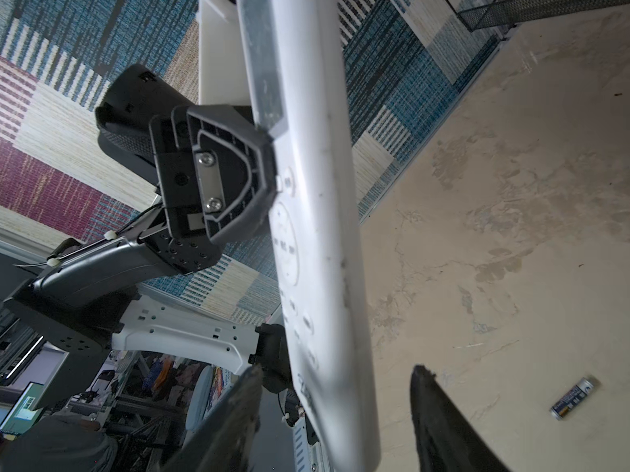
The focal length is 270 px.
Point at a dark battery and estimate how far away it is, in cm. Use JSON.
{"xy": [574, 397], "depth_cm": 23.7}
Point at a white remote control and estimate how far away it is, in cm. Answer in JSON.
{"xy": [289, 21], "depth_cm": 6.3}
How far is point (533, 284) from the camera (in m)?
0.311
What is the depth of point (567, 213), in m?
0.318
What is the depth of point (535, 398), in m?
0.263
